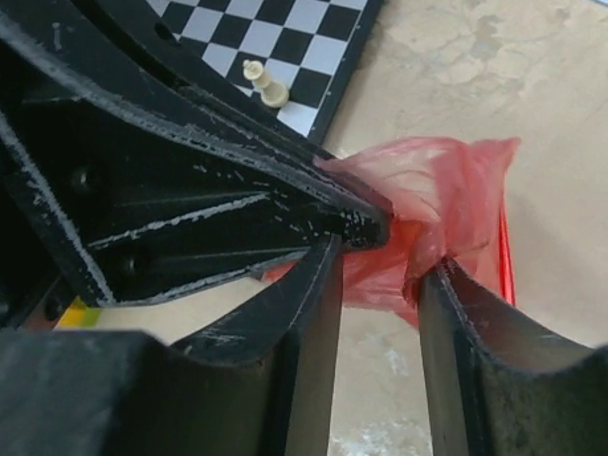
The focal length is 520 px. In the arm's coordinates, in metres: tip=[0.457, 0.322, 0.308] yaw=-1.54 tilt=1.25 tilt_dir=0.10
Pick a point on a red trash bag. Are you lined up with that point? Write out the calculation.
Red trash bag: pixel (444, 183)
Spot straight below the gripper: (385, 254)
Offset right in the image ≈ 0.019 m
Offset up in the image ≈ 0.021 m
Image right, in the arm's axes = (cos(yaw), sin(yaw)) = (cos(-1.54), sin(-1.54)) = (0.031, -1.000)
Image up, in the arm's axes = (-sin(yaw), cos(yaw)) = (1.000, 0.031)
Move = offset right * image right + offset up * image up = 0.019 * (0.031, -1.000) + 0.021 * (1.000, 0.031) = (0.022, -0.018) m
New position = tip + move = (0.457, 0.322) + (0.022, -0.018) = (0.479, 0.304) m
Distance to move = sqrt(0.022^2 + (-0.018)^2) = 0.028 m
Lined up (within 0.02 m)? 0.028 >= 0.02, so no
